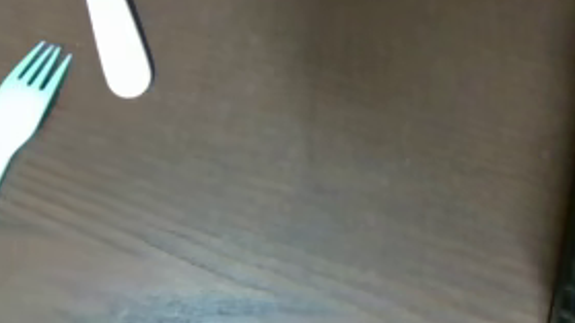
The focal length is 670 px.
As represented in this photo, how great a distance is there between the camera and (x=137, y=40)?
327 millimetres

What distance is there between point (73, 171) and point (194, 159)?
6.0 centimetres

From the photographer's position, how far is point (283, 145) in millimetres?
326

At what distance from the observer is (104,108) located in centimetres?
32.9

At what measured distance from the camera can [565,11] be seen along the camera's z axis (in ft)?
1.066

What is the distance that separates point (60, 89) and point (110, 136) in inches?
1.37

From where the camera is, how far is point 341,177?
0.324 m

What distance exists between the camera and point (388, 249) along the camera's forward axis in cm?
32.2

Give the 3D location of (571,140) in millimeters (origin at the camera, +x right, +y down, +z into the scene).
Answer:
(136, -10, 322)

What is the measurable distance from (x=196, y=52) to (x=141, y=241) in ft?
0.317

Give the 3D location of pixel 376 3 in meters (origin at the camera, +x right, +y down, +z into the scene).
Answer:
(0.043, -0.078, 0.328)

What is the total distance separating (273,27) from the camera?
32.8 cm

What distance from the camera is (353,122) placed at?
0.325m

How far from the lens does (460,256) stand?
321 mm

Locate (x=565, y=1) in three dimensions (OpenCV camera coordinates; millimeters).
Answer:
(136, -79, 325)

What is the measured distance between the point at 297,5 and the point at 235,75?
0.046m

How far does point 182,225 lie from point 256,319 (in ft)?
0.189

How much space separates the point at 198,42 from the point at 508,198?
16.8cm
